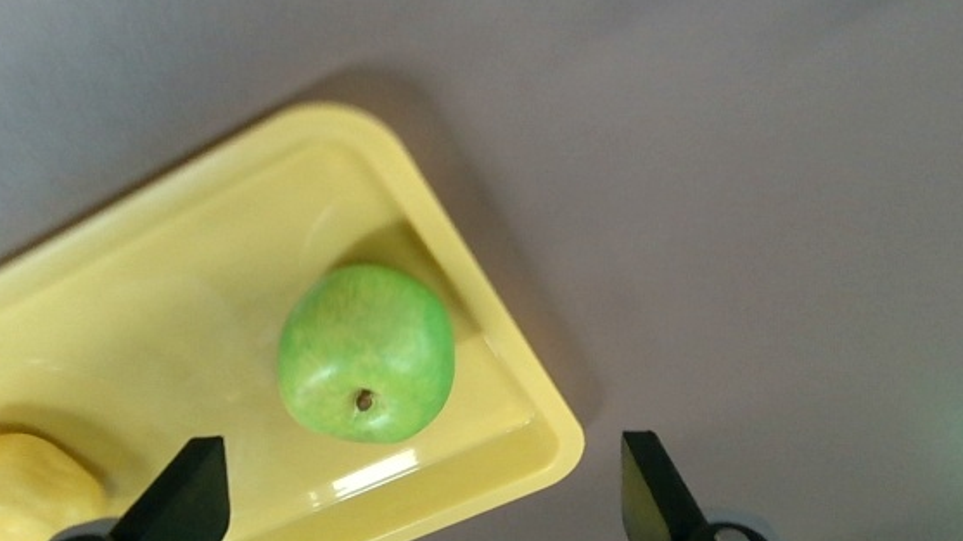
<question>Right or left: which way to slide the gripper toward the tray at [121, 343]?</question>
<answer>Left</answer>
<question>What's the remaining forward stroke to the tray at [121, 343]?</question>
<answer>18.8cm</answer>
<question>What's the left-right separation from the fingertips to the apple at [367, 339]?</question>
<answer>3.2cm to the left</answer>
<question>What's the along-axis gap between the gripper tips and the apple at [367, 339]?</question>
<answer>12.2cm</answer>
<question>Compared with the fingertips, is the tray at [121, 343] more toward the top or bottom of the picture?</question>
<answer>Top</answer>
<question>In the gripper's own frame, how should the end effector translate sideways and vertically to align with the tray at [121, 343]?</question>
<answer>17.2cm to the left, then 3.6cm down</answer>
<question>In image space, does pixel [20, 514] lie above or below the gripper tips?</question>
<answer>Below</answer>
